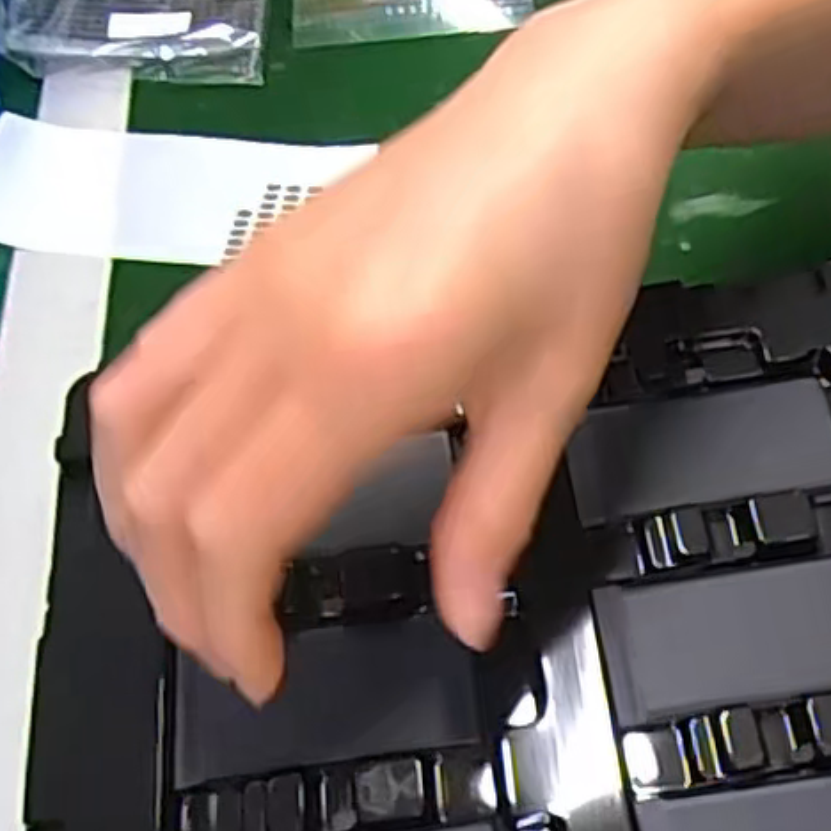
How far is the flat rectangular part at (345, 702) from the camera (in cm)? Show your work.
Edges: (174, 723), (473, 673)
Physical span ≈ 7.8 cm
Apparent span = √((473 - 174)² + (723 - 673)²) = 303 px
Focal length ≈ 1070 px
Depth = focal length × physical span / apparent span = 1070 × 7.8 / 303 = 27.5 cm
